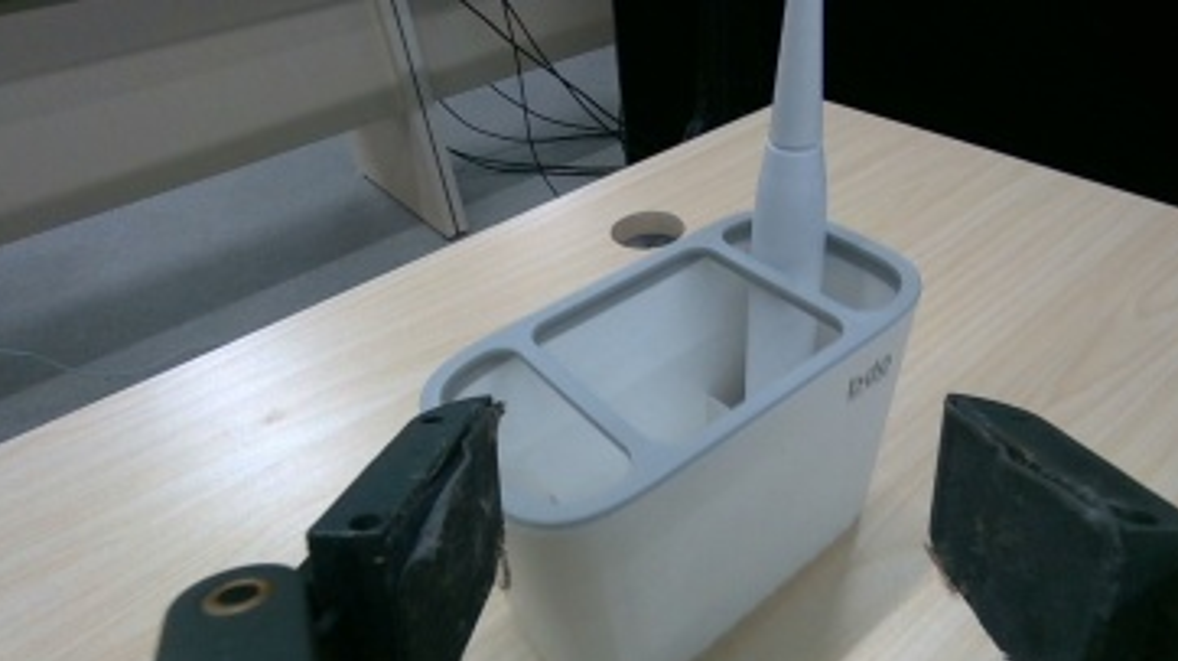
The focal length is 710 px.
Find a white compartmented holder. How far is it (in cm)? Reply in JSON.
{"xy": [684, 480], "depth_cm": 17.5}
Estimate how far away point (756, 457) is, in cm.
19.4
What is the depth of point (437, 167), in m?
1.557
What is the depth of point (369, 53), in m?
1.321
